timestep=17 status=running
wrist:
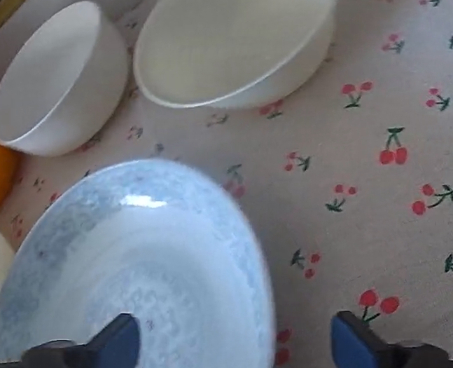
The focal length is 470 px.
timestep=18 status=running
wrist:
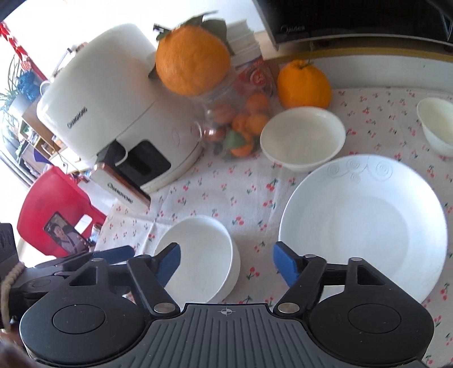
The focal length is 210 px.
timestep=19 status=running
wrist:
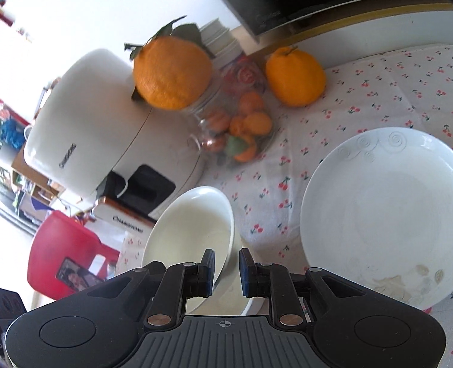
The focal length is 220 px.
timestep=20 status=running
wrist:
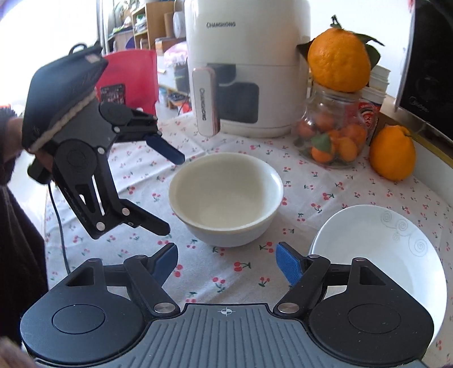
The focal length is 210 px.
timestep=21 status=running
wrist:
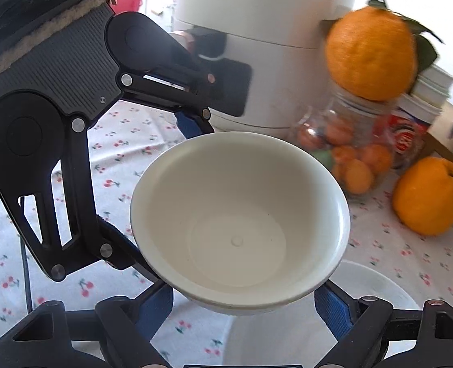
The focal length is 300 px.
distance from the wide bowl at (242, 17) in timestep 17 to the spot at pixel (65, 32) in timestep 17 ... 138 mm.
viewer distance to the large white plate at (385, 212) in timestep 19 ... 182 mm.
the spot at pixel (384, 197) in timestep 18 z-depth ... 192 mm.
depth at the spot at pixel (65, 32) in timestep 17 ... 318 mm.
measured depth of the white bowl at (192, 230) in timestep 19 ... 204 mm.
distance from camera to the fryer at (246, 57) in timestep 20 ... 279 mm.
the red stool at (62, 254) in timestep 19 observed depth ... 441 mm.
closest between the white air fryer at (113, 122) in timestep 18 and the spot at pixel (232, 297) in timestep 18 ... The spot at pixel (232, 297) in timestep 18.
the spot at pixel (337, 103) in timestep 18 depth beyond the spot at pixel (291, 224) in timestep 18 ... 114 mm.
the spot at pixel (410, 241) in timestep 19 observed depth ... 151 mm.
